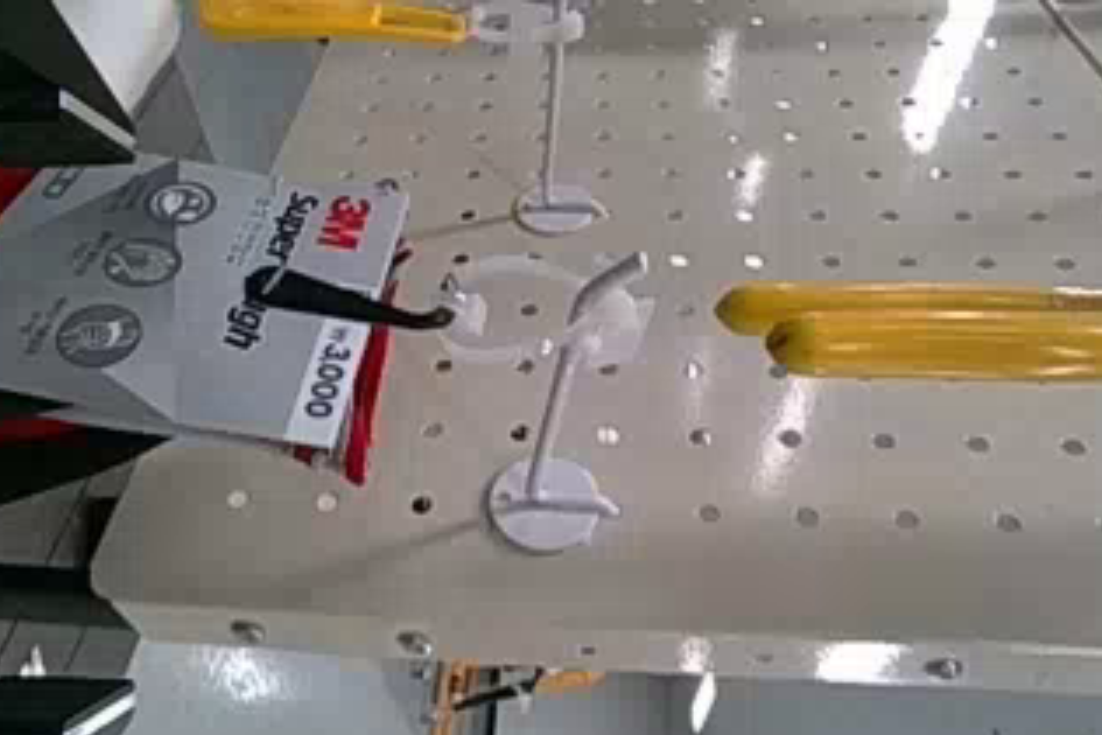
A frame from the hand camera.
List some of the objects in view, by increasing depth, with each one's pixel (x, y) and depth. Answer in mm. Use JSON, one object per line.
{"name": "white pegboard hook", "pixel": [544, 502], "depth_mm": 227}
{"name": "white pegboard hook", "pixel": [547, 208], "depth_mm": 319}

